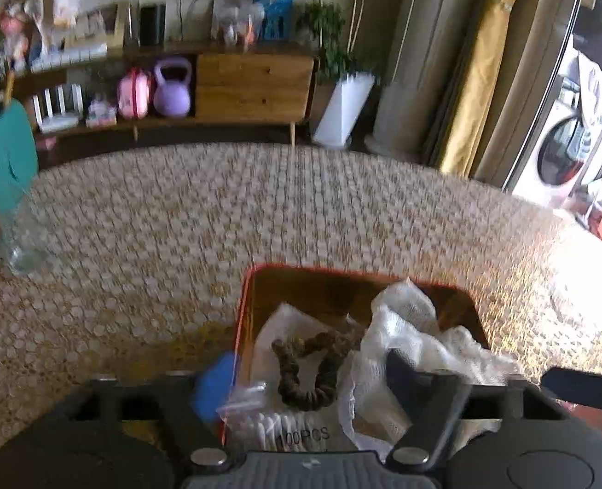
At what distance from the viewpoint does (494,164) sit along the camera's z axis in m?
1.49

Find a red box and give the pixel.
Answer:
(240, 316)

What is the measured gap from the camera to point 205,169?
46.0cm

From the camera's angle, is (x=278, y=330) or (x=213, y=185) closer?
(x=278, y=330)

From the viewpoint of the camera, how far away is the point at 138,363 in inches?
9.29

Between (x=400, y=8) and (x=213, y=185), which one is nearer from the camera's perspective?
(x=213, y=185)

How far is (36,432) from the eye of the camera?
51 mm

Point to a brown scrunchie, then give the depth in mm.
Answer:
(309, 371), 191 mm

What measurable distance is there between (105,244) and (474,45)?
1.53 metres

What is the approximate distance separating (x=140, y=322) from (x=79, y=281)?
88mm

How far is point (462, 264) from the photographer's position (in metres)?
0.39

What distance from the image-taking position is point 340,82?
1.41m

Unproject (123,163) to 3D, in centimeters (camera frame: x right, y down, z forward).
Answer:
(-26.0, -12.2, 45.0)

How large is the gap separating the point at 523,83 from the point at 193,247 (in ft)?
5.22

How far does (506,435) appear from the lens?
5.4cm

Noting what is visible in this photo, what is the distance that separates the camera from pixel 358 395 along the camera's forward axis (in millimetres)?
167

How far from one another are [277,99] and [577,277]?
1.35 metres

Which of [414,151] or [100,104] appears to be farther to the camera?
[414,151]

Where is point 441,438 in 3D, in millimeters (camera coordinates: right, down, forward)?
(30, 40, 60)
